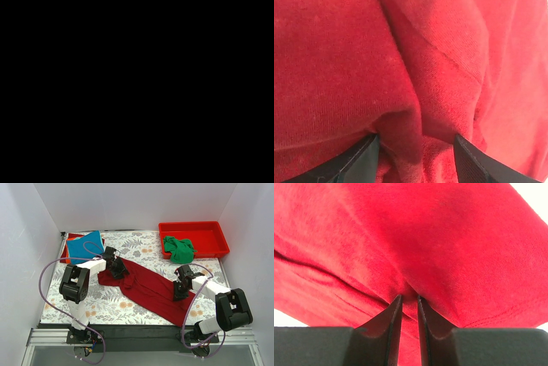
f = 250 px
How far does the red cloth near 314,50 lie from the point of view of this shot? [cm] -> roughly 10.1cm
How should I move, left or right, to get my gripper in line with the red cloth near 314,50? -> left
